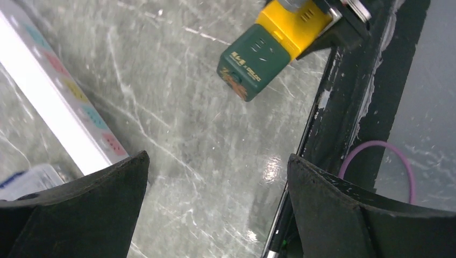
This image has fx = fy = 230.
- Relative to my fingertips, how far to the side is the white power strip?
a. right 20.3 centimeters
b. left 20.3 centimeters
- b
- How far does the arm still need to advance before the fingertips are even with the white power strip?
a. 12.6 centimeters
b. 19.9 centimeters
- a
